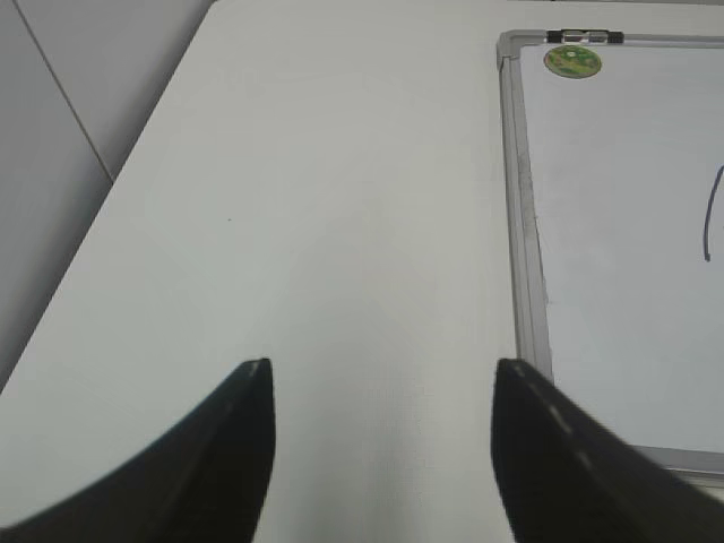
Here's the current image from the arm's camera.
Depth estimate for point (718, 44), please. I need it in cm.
56.7 cm.
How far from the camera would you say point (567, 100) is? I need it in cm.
52.5 cm.
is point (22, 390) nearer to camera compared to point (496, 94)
Yep.
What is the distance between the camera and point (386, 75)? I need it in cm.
57.0 cm.
